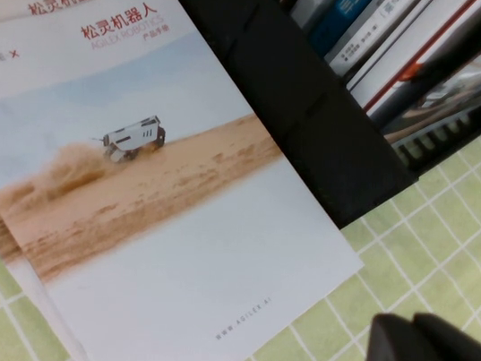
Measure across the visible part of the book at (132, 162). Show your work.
Real span ~ 28.7 cm
Edge pixels: (43, 16), (250, 354)
Span in the image = sqrt((250 - 43)**2 + (354 - 16)**2) = 396 px
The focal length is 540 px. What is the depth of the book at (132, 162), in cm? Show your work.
Distance from the camera = focal length * real span / span in the image = 540 * 28.7 / 396 = 39.1 cm
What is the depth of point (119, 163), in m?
0.382
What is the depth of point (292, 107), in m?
0.418
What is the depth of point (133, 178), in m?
0.381
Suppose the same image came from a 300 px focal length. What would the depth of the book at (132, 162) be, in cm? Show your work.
Distance from the camera = focal length * real span / span in the image = 300 * 28.7 / 396 = 21.7 cm
